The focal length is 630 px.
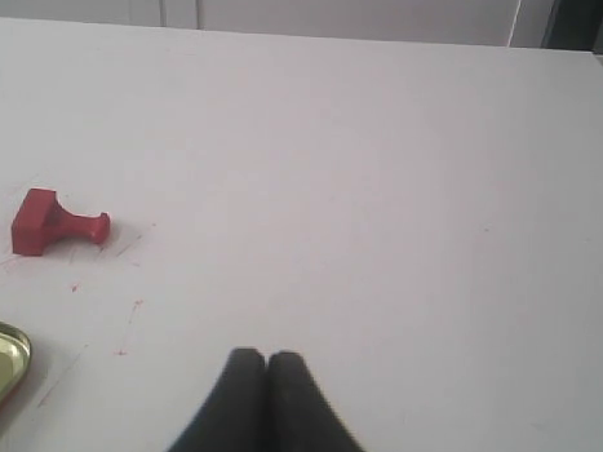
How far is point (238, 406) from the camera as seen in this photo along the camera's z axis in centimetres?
9.2

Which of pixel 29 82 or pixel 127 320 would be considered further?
pixel 29 82

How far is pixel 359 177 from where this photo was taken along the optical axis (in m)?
0.47

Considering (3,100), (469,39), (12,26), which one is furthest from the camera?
(469,39)

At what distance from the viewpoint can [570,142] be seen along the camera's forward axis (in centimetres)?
51.2

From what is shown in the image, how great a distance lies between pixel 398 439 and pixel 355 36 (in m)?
0.62

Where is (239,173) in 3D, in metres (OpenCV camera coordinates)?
(-0.046, -0.039, 0.468)

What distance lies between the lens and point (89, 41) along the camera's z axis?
66.6 cm

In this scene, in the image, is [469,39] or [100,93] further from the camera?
[469,39]

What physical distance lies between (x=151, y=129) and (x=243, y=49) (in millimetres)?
182

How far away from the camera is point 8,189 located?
17.50 inches

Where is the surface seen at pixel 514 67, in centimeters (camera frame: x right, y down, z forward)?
(20.4, -15.2, 62.7)

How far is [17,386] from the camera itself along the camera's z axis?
1.003ft

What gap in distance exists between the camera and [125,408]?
30.2 centimetres

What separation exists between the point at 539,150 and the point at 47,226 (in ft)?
1.19

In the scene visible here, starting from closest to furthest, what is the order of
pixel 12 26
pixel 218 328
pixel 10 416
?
pixel 10 416
pixel 218 328
pixel 12 26

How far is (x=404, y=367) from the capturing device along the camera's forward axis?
32.8 centimetres

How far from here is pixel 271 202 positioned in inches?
17.30

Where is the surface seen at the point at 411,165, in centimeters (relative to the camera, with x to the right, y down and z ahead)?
(8.2, -4.5, 48.1)

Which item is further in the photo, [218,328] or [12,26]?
[12,26]

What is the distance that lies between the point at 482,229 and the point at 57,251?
272 mm

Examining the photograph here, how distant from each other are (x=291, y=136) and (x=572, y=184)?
21.0 cm

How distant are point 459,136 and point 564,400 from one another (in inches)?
10.07
